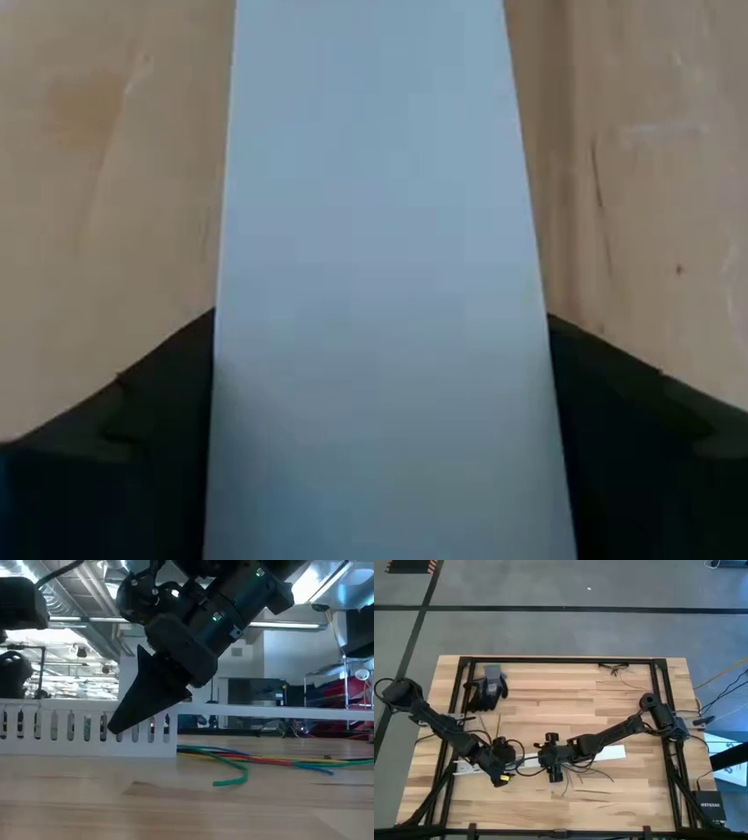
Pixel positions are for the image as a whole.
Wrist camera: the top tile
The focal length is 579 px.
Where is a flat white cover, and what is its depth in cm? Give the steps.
Pixel: (375, 260)
Edge pixels: (221, 242), (536, 242)
Span in the image = 536 − 221 = 315 px
Physical span ≈ 4.7 cm
Depth = focal length × physical span ÷ span in the image = 579 × 4.7 ÷ 315 = 8.6 cm
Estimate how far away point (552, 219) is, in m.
0.148
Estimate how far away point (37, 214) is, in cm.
13.1
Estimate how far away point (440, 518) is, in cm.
7.4
